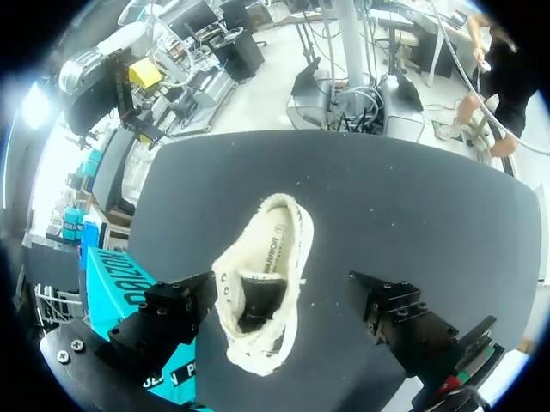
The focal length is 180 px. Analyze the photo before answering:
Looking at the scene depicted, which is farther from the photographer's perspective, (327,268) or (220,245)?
(220,245)

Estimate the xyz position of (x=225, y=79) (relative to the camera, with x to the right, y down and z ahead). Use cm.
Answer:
(-59.2, -143.2, 151.6)

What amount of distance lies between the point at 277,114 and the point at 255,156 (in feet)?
4.009

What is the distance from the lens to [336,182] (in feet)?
0.867

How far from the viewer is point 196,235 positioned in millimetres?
330

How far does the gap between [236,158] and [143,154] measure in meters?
2.620

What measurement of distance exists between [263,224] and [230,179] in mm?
143

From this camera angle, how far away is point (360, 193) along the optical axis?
0.247 meters

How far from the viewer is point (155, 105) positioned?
2007 millimetres

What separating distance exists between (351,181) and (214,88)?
185.8 centimetres

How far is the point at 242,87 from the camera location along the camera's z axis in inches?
64.92

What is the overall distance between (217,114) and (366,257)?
1922 millimetres

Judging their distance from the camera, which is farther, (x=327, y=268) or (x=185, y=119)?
(x=185, y=119)

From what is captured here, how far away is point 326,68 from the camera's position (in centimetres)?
93.3

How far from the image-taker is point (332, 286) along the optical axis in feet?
0.746

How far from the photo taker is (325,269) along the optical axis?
0.779ft

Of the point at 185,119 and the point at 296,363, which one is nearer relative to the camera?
the point at 296,363

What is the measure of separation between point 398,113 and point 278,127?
2.857ft

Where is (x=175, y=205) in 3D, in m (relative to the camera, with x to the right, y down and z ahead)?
(-0.247, -0.014, 0.379)

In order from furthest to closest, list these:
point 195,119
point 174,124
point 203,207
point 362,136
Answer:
point 174,124
point 195,119
point 203,207
point 362,136

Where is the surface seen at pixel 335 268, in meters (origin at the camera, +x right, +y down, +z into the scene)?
(0.076, 0.078, 0.233)

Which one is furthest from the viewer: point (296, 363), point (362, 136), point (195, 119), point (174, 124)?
point (174, 124)

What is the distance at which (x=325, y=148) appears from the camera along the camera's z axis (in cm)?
28.6
